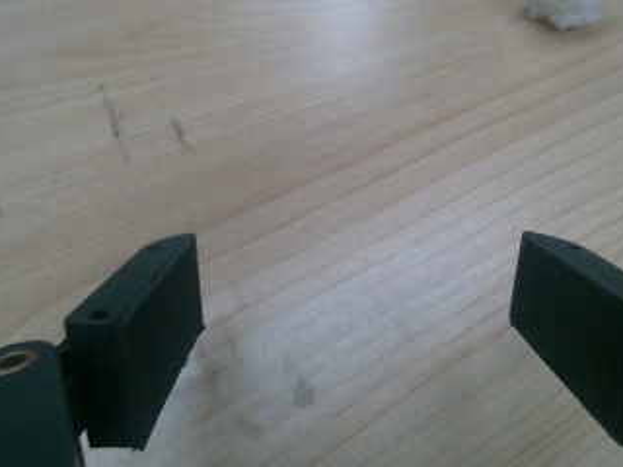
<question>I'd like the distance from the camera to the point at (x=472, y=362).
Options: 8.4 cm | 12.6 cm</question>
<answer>12.6 cm</answer>
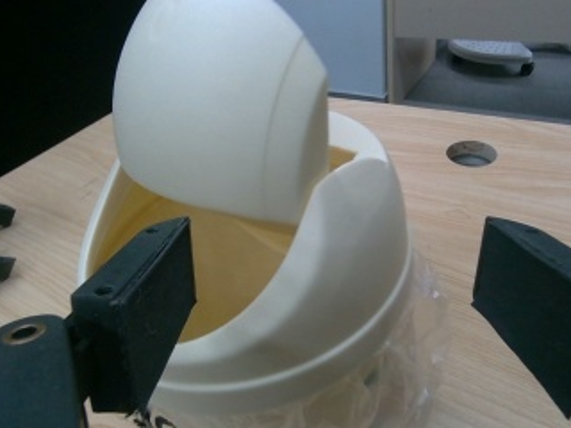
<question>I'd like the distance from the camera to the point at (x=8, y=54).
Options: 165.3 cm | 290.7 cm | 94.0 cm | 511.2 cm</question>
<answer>94.0 cm</answer>
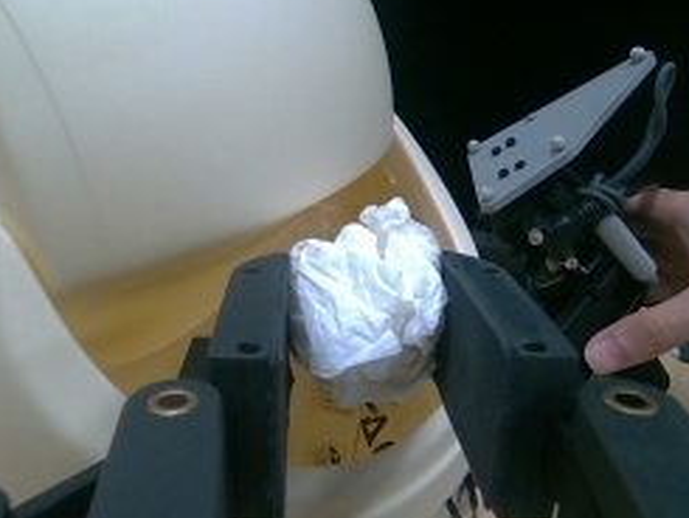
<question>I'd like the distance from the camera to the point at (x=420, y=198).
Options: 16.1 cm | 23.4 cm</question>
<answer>16.1 cm</answer>
